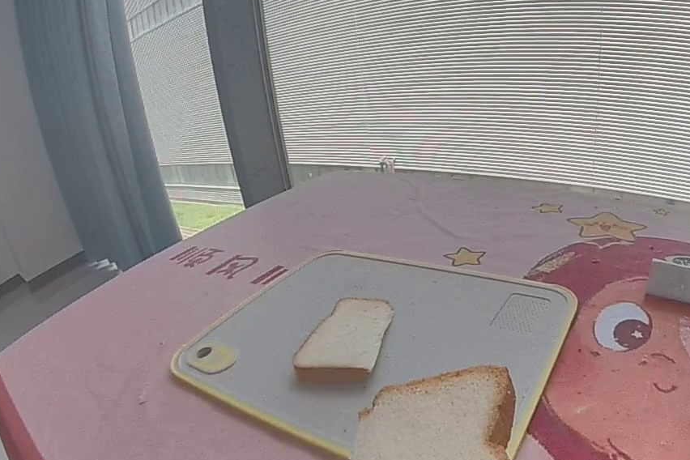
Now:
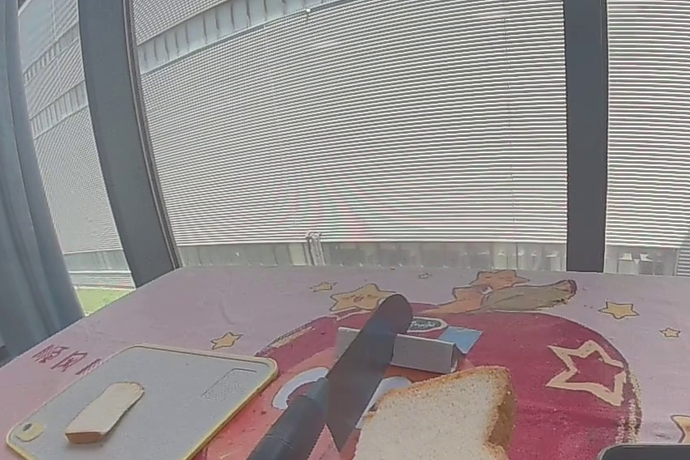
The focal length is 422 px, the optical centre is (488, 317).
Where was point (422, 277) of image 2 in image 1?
[659, 213]
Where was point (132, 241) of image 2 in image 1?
[243, 154]
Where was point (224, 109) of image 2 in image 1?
[366, 11]
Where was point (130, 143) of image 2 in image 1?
[247, 43]
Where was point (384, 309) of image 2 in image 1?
out of view
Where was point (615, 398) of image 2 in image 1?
out of view
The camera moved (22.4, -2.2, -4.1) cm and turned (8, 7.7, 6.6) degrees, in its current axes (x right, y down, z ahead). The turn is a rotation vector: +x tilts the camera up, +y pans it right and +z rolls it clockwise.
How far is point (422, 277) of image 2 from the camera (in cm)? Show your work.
In image 1: (659, 213)
Lens distortion: too large to triangulate
Depth by eye ≈ 58.0 cm
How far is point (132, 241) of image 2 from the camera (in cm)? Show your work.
In image 1: (243, 154)
Lens distortion: too large to triangulate
Depth by eye ≈ 116.3 cm
